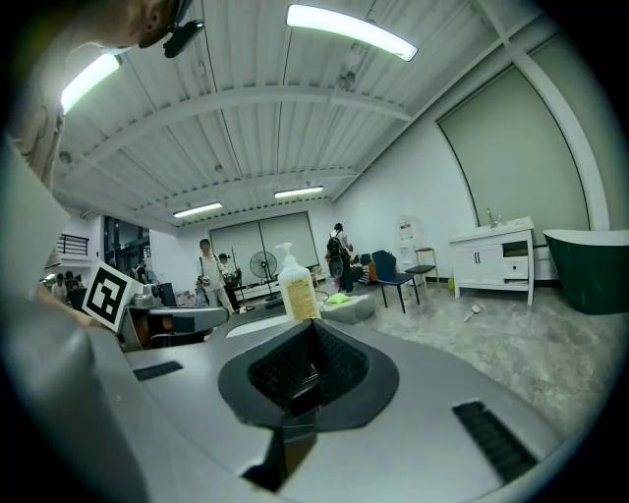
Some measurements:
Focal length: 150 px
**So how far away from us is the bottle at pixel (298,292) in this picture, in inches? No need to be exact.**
17 inches.

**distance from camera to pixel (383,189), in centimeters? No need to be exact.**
300 centimeters.

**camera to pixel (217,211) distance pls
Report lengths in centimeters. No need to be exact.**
392 centimeters.

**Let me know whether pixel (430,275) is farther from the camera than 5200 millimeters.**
No.

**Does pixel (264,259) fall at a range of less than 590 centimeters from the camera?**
Yes.

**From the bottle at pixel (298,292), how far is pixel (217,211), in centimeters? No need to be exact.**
467 centimeters.

